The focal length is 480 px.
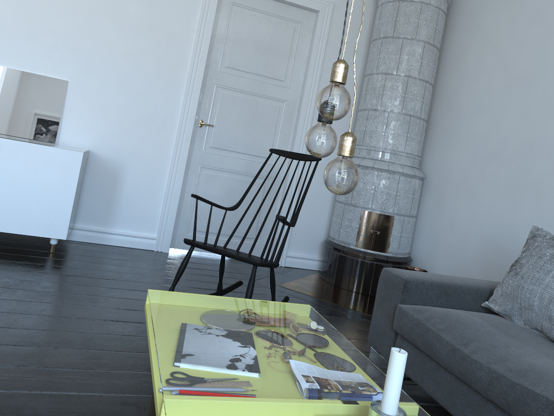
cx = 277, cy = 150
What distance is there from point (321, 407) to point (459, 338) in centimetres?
870

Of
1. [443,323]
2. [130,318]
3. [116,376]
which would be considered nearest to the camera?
[116,376]

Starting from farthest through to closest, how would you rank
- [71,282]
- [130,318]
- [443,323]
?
[71,282]
[130,318]
[443,323]

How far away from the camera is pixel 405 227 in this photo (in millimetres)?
3948

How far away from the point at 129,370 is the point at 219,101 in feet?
8.72

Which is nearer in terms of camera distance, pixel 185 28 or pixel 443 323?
pixel 443 323

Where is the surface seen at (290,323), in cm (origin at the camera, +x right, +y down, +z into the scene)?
(27, 342, 948)

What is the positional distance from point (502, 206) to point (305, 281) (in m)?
1.61

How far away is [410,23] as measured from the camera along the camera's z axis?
13.1 feet

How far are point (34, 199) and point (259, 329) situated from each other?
7.02 metres

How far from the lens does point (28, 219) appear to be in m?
3.20

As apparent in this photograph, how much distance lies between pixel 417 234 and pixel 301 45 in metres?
1.98

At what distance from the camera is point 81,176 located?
18.1 ft

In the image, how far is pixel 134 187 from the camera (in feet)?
12.9

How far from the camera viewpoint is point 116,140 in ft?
12.7

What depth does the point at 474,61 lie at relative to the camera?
385cm

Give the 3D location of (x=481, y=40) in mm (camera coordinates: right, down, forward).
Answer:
(1637, -880, 3809)

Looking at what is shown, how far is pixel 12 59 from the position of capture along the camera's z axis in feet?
11.9

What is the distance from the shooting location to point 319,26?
4.36 metres

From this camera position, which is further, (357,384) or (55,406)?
(357,384)

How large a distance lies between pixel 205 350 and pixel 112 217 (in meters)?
6.05

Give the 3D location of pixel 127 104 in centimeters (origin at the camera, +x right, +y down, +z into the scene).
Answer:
(-122, -38, 390)
